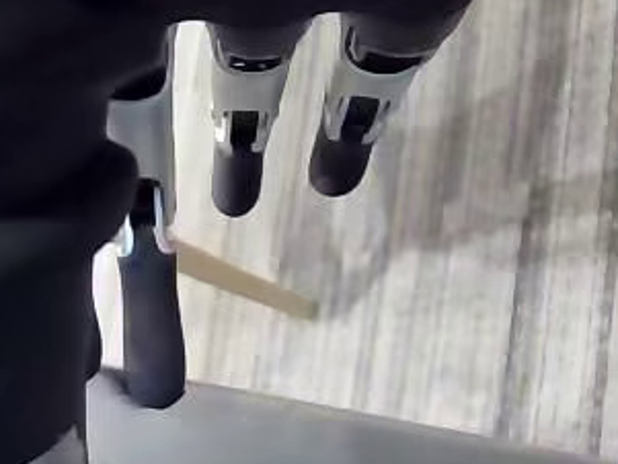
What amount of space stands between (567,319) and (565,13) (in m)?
0.32

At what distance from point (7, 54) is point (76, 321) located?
0.03 meters

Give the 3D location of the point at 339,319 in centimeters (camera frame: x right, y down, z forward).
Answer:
(3.9, 11.2, 81.4)

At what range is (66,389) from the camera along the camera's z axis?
0.06 meters

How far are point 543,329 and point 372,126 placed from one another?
1.873 feet

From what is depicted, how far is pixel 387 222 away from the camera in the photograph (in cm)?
81.4

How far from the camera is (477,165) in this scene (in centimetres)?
77.0

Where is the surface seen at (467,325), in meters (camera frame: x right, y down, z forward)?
(0.170, 0.106, 0.731)

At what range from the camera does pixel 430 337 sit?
751mm

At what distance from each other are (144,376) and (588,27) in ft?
2.38

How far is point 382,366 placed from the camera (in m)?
0.77

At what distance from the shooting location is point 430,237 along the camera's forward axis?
0.78 meters

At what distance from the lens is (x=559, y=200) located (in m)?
0.71

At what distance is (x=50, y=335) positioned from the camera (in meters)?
0.06

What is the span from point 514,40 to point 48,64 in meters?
0.79

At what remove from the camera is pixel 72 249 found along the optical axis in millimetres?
58

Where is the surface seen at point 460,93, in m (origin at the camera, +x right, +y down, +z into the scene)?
(0.163, -0.150, 0.801)
